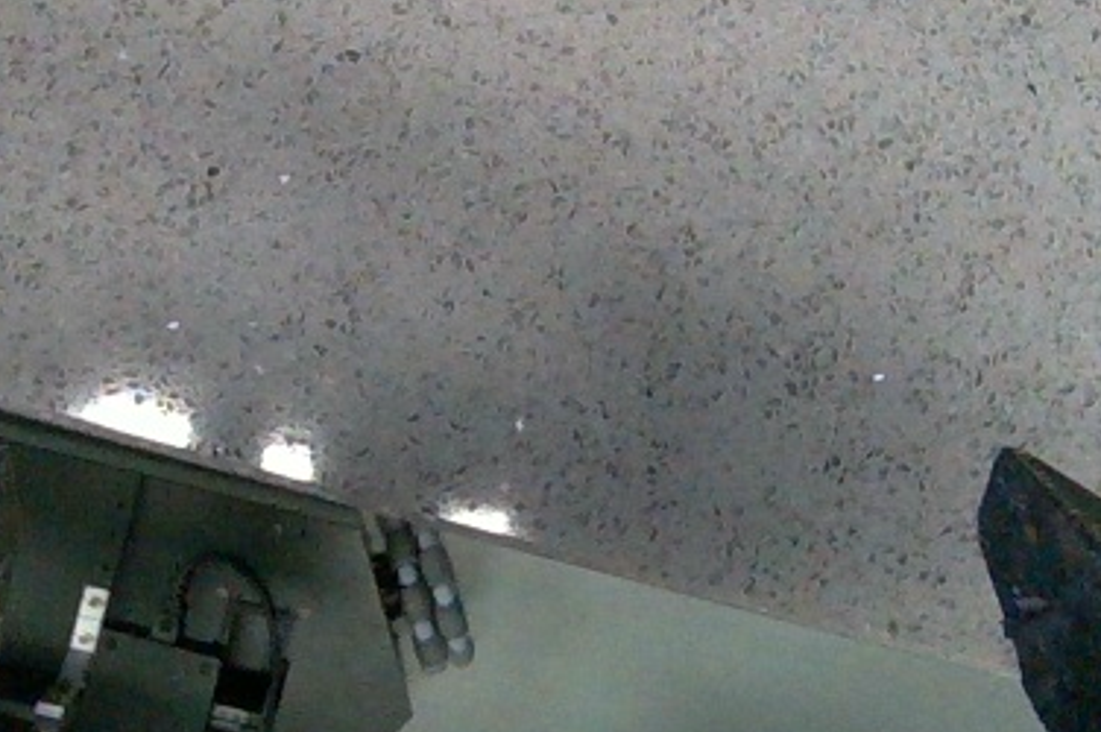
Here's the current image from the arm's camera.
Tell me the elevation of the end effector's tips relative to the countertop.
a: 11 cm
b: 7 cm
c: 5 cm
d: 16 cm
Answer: d: 16 cm
